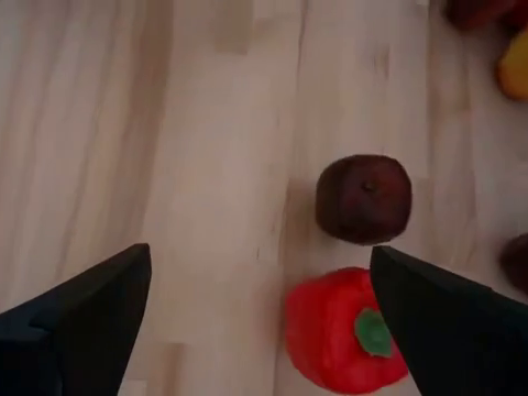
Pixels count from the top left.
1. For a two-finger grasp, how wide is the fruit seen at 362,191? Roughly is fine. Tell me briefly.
It's about 6 cm across.
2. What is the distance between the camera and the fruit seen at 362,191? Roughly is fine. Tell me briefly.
Estimated at 23 cm.
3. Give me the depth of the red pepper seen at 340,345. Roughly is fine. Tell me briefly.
20 cm or so.
